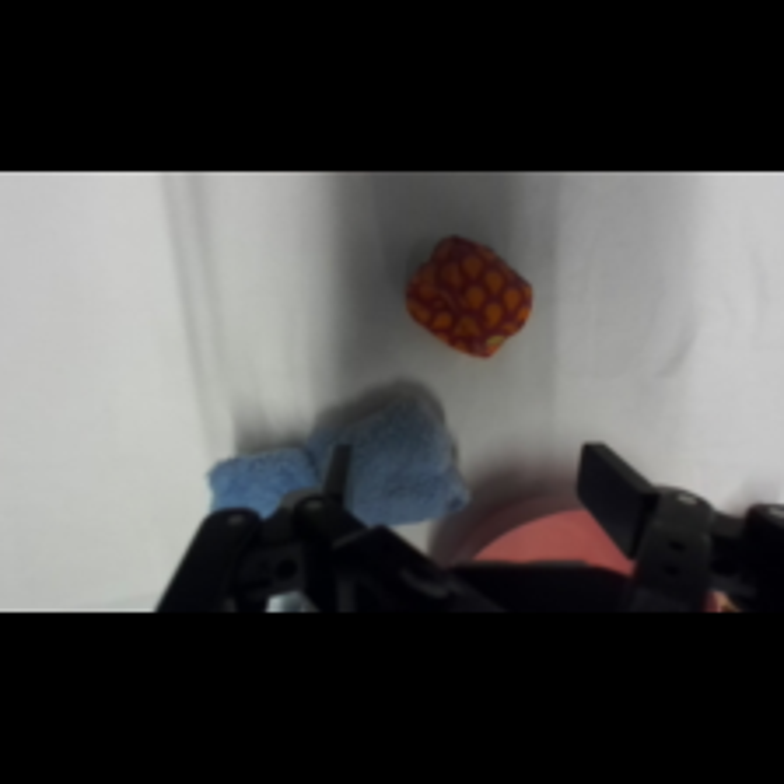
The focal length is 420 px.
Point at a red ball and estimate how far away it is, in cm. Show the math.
Location: (470, 295)
Endpoints: (426, 263), (512, 334)
Span in pixels = √((512 − 426)² + (334 − 263)²) = 112 px
Real span ≈ 6.4 cm
Depth = focal length × real span ÷ span in pixels = 420 × 6.4 ÷ 112 = 24.0 cm
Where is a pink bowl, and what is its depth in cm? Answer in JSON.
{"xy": [544, 533], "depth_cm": 31.2}
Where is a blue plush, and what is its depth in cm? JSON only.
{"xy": [376, 463], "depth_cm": 25.4}
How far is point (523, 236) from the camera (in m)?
0.272
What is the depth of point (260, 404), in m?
0.297
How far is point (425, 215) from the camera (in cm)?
27.0
